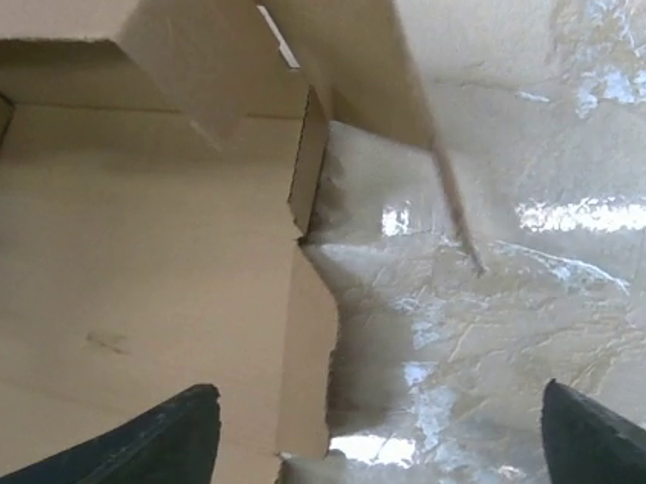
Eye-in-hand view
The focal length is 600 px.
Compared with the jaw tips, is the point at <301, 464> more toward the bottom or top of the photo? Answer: Bottom.
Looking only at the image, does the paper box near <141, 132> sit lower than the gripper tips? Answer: No.
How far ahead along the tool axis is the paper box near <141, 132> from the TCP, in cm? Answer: 15.6 centimeters.
